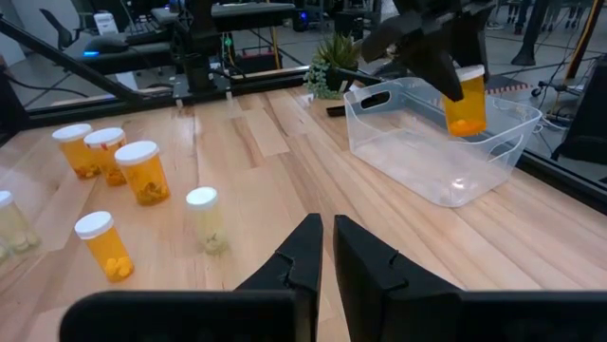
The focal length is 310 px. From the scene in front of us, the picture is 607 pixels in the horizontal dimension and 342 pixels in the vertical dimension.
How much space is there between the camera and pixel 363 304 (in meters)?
0.075

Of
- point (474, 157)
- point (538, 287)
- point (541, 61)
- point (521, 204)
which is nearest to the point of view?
point (538, 287)

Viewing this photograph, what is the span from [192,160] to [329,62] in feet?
1.159

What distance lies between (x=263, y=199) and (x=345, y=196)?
99 millimetres

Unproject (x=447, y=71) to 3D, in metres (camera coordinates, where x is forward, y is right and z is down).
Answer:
(0.309, 0.148, -0.102)

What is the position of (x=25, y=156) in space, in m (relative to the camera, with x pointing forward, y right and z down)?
(0.516, -0.470, -0.028)

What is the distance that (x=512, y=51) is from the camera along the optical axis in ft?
13.440

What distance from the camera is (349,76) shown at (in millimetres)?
616

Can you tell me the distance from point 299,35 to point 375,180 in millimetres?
4808

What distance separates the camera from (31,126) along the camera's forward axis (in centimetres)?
62.5

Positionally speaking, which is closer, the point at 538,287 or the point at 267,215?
the point at 538,287

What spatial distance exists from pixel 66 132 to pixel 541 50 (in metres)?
5.262

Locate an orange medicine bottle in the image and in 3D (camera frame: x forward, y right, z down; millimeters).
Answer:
(466, 103), at (331, 180, -76)

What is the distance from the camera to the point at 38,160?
49.8 cm

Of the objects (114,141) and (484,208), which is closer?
(484,208)

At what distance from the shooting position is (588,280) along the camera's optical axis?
251 mm

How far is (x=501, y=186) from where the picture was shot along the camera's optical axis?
362mm

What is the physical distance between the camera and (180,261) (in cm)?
29.4
